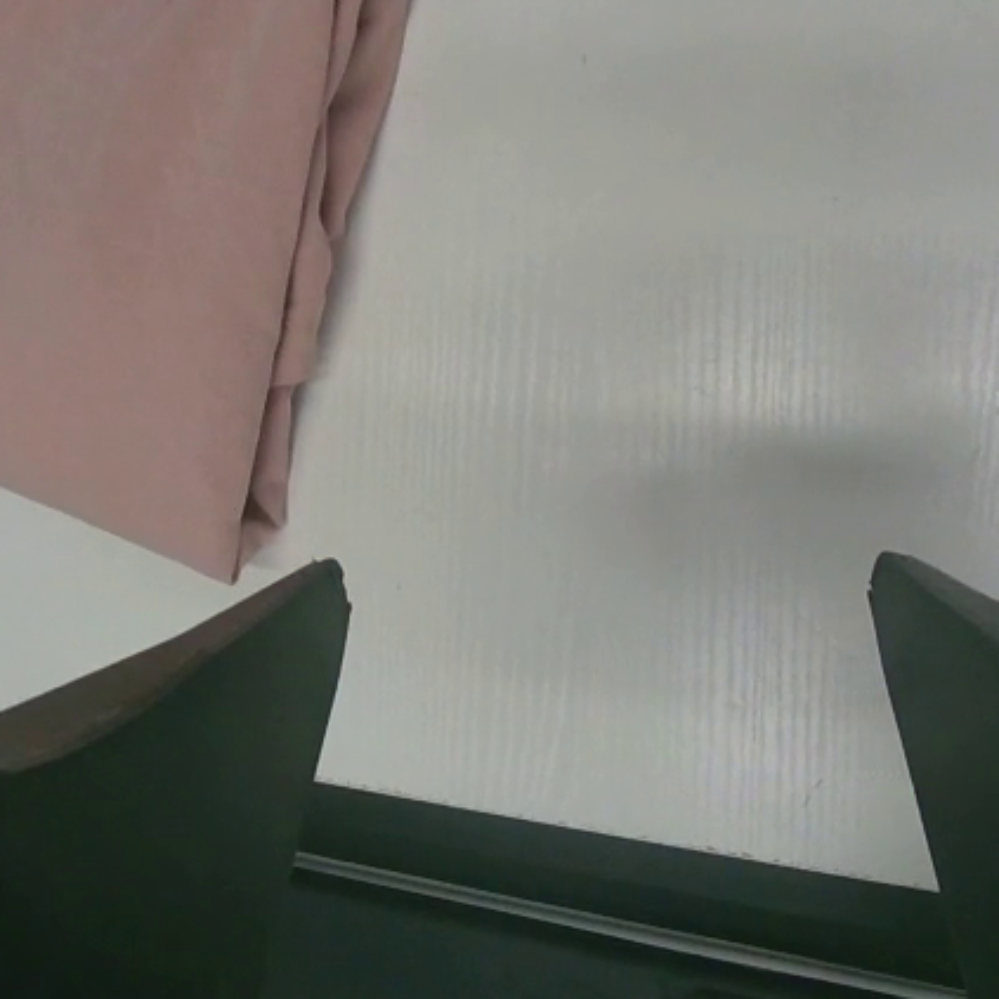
range to the black rail at <638, 875> from gripper tips = 16.8 cm.
